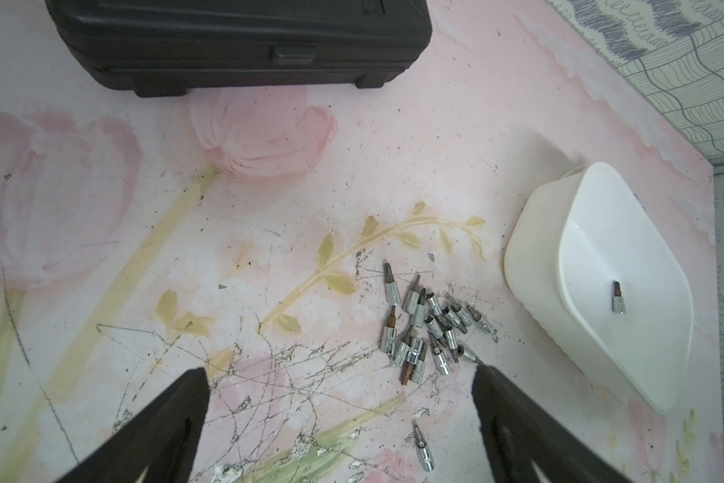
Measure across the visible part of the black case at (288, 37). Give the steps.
True size ≈ 22.0 cm
Opposite edges: (61, 37), (430, 37)
Size in the image = 430 - 61 = 369 px
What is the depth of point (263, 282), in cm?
20.7
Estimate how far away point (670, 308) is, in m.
0.34
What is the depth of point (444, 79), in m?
0.30
